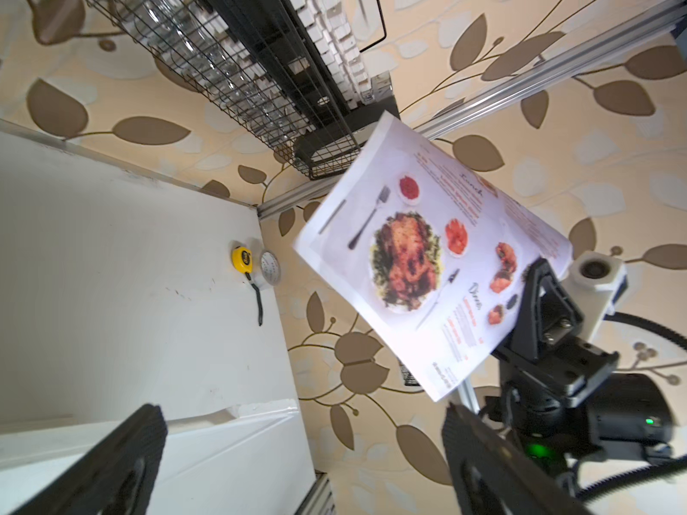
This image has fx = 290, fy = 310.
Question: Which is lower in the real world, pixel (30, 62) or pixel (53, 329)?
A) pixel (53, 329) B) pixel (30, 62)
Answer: A) pixel (53, 329)

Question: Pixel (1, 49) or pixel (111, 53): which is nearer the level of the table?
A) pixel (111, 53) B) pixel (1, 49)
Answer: B) pixel (1, 49)

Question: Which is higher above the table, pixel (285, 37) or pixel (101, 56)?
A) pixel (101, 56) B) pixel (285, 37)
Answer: B) pixel (285, 37)

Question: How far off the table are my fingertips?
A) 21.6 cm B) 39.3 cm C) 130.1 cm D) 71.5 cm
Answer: B) 39.3 cm

